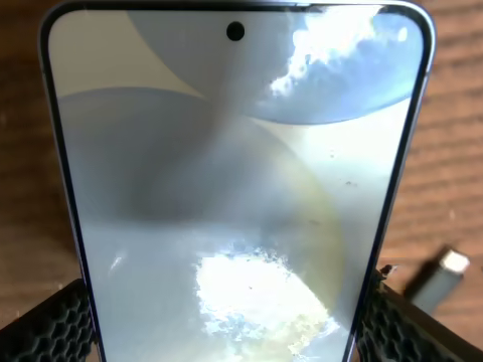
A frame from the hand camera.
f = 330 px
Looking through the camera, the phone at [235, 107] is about 6.7 cm away.
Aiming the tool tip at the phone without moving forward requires 0.6 cm to the right and 5.6 cm up.
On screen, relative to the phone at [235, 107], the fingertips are lower.
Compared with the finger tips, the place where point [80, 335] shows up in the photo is lower.
